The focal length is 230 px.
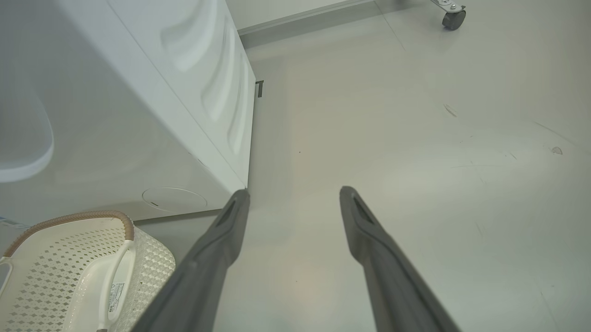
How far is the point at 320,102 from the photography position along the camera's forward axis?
599 millimetres

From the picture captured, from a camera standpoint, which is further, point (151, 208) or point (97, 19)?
point (151, 208)

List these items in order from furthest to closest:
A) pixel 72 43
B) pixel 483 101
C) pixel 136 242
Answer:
pixel 483 101 > pixel 136 242 > pixel 72 43

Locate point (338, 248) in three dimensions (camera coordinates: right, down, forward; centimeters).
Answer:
(7.3, 14.2, 38.3)

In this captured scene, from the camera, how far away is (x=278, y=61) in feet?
2.475

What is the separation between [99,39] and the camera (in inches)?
7.29

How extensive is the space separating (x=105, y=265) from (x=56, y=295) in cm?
9.2

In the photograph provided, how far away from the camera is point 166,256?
0.397 metres

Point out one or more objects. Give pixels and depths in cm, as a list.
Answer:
- white washing machine [138,115]: 23.9 cm

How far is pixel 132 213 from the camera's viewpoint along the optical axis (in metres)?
0.442

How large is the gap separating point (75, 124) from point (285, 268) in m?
0.345

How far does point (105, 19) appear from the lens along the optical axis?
192 millimetres

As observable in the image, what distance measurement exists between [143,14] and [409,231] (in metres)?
0.466

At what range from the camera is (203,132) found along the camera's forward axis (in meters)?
0.333

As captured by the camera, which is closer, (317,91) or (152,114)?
(152,114)

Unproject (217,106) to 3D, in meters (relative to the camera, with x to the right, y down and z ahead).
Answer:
(-0.132, -0.098, 0.386)

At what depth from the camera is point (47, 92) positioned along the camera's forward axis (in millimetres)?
208

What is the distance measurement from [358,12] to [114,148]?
2.865 ft
